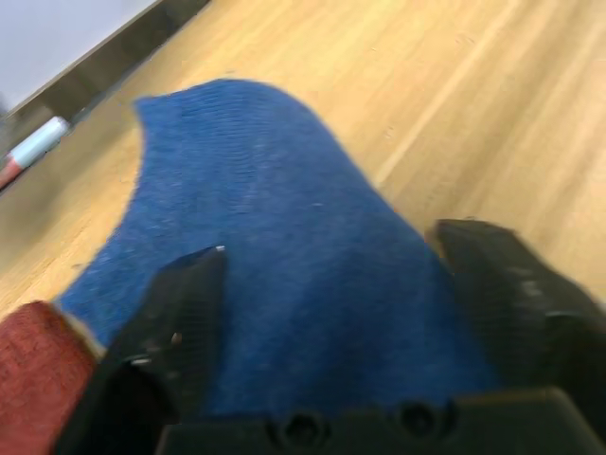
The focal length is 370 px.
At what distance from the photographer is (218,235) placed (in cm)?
11.4

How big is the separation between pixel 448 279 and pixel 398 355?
2.5cm

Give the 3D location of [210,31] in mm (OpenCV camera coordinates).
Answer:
(-40, -83, 157)

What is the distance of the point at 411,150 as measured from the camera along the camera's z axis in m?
0.128

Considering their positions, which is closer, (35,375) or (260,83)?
(35,375)

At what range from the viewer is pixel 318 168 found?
12.3cm

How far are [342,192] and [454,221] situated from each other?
35mm

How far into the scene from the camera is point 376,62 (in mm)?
144

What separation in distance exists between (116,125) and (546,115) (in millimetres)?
160

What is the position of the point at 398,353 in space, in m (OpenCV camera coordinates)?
(0.024, 0.032, 0.094)

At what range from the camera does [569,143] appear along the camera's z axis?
0.127 m

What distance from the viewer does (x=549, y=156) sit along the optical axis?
0.125 m

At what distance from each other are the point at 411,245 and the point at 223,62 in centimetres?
10.5

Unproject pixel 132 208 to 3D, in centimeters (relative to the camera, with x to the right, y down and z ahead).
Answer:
(-5.7, -0.6, 12.2)

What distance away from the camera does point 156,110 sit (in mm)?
138

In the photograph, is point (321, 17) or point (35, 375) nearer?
point (35, 375)

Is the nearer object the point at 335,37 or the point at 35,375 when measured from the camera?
the point at 35,375

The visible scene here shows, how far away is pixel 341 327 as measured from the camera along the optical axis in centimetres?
9.7

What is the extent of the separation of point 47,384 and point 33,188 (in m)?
0.075

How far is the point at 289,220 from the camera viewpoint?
0.113 m

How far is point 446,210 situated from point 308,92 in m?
0.067
